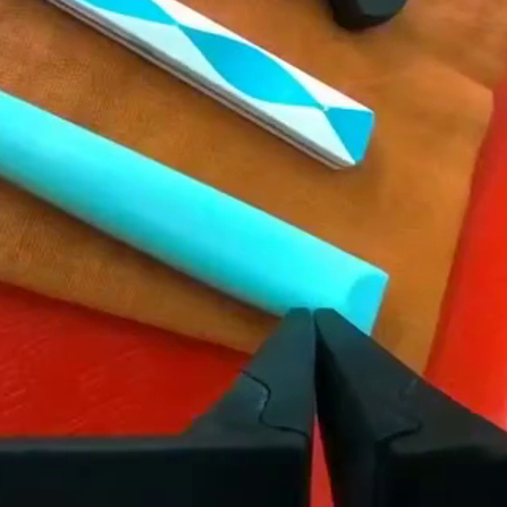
### The turquoise handle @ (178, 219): left or right of the hand?
Left.

### How far above or below the gripper's pointing line is the turquoise handle in the wrist camera image?
2.4cm up.

### If the hand keeps moving straight where it points, how far until the fingertips are level with the turquoise handle?
0.7cm along the approach axis.

